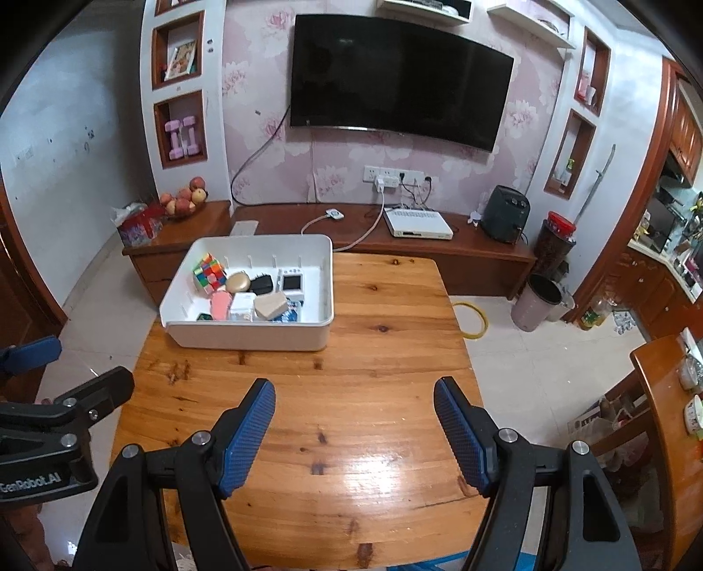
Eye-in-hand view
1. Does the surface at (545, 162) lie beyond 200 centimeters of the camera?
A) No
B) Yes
A)
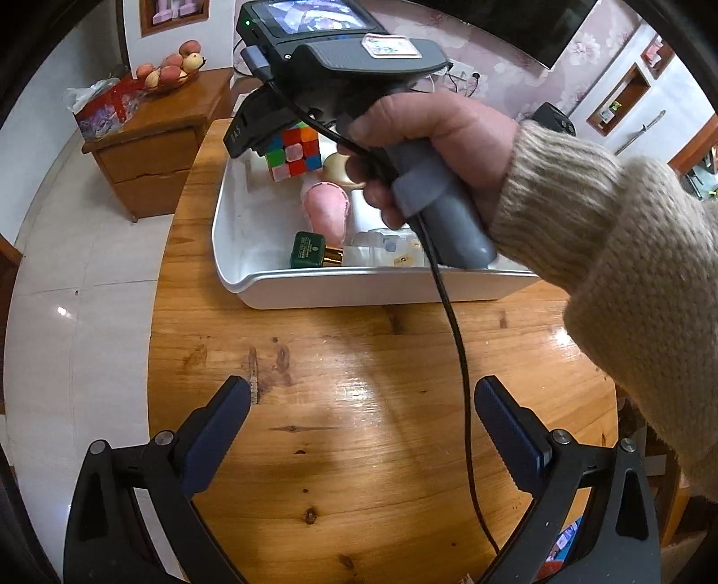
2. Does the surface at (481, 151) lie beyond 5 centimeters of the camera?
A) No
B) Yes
B)
